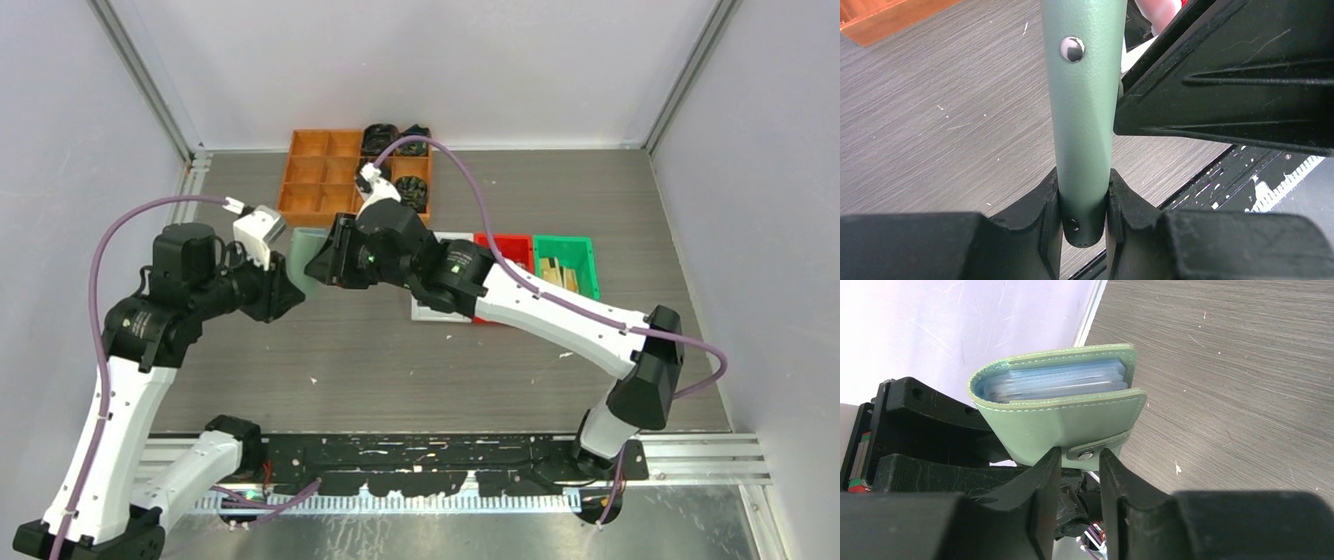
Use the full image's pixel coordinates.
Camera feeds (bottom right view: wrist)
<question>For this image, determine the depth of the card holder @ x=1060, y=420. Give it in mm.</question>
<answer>about 113 mm</answer>
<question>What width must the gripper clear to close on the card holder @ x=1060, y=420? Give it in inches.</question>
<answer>about 2.9 in</answer>
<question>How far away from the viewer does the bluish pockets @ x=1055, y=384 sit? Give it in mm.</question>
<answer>about 115 mm</answer>
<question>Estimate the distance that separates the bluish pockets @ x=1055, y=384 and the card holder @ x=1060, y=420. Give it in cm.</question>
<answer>about 1.7 cm</answer>
